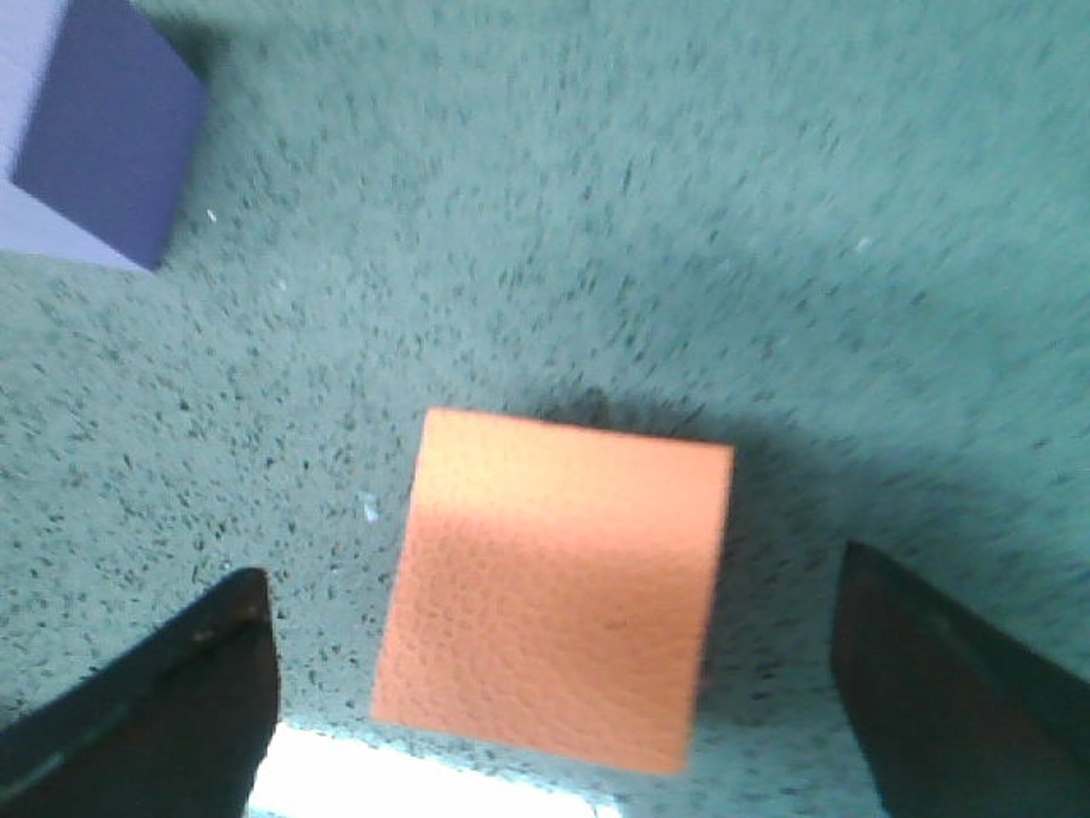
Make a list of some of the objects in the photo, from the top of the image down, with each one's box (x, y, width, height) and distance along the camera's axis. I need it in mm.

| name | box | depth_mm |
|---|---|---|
| purple cube | [0, 0, 206, 271] | 209 |
| orange cube | [371, 409, 361, 365] | 155 |

